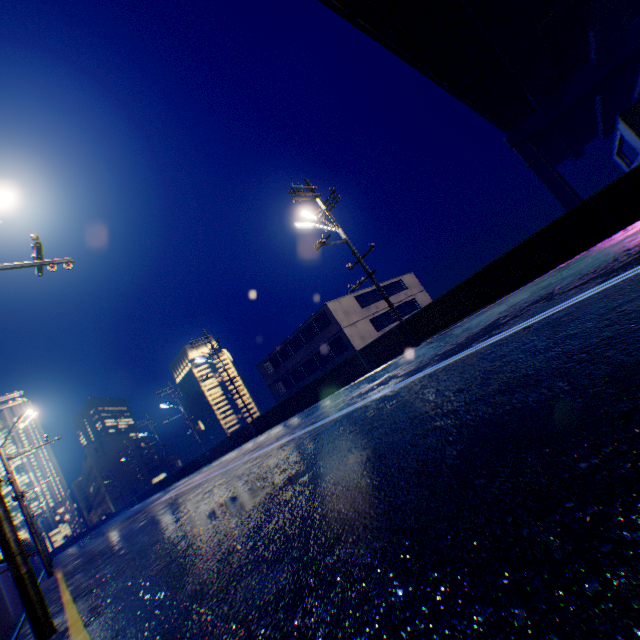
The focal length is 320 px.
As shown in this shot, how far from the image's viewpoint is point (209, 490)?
31.3 feet

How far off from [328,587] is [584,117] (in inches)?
2861

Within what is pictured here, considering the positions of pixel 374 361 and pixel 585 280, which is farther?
pixel 374 361

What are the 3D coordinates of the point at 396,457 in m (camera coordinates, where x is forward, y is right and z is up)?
(2.90, 0.69, -1.25)

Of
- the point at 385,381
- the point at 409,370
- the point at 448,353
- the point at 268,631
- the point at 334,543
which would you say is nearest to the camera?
the point at 268,631

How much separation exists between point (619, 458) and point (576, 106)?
49684 millimetres

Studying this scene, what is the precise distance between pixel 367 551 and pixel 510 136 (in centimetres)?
4914

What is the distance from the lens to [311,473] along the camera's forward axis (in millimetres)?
4188

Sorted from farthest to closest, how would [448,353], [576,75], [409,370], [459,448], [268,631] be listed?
1. [576,75]
2. [409,370]
3. [448,353]
4. [459,448]
5. [268,631]

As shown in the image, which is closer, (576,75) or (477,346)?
(477,346)

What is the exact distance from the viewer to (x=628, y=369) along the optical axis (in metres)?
1.96

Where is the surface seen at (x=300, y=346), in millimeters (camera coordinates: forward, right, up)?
(36625, -2232, -3033)

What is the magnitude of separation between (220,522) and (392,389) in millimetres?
3996

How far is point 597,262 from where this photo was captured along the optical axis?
6.55m

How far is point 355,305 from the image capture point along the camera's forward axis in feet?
112

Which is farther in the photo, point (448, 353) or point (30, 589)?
point (448, 353)

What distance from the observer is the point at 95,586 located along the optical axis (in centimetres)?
579

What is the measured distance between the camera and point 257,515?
3830 mm

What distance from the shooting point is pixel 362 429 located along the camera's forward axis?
192 inches

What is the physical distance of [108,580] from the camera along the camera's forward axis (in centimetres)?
559

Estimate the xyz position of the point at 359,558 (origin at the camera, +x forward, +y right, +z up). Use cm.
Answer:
(177, 22, -132)

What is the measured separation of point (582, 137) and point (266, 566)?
86096 mm

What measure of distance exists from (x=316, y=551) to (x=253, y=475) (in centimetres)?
551
